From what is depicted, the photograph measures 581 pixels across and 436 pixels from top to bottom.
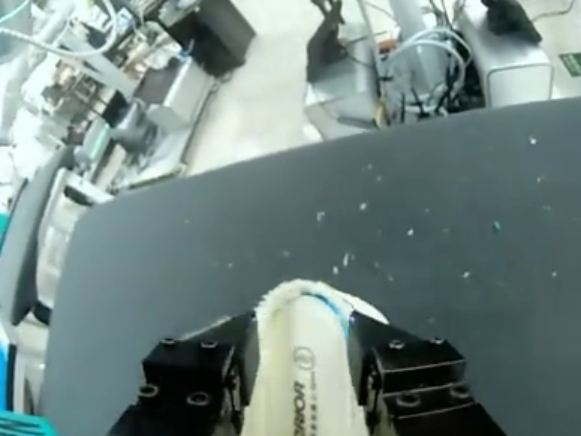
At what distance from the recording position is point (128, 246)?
0.36 meters

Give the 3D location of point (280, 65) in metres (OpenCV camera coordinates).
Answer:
(-0.063, -0.902, 1.725)

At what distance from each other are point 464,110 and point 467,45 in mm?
211

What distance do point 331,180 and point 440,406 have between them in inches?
7.31

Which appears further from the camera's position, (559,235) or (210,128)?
(210,128)

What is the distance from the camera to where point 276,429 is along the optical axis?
129 millimetres

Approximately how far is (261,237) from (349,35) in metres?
1.04

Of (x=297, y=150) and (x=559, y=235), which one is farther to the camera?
(x=297, y=150)

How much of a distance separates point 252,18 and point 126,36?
110.6 centimetres

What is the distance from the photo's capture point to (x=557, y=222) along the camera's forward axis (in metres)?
0.13

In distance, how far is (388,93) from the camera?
0.86 m

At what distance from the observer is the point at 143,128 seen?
6.686ft

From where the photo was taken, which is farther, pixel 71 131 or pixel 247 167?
pixel 71 131

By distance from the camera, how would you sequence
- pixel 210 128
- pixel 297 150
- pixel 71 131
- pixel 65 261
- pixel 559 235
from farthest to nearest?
pixel 71 131, pixel 210 128, pixel 65 261, pixel 297 150, pixel 559 235

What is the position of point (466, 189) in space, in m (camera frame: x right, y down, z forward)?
(0.108, -0.017, 0.173)

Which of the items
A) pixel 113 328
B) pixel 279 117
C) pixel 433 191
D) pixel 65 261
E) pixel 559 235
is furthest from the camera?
pixel 279 117

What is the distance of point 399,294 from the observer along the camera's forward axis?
0.565ft

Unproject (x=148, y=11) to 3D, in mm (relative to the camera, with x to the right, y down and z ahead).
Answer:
(-947, -1335, 1599)

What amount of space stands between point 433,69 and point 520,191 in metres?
0.90

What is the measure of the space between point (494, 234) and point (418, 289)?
0.06 metres

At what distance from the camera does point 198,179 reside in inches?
12.95

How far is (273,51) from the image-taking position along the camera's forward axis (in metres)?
1.85

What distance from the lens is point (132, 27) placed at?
168.2 centimetres
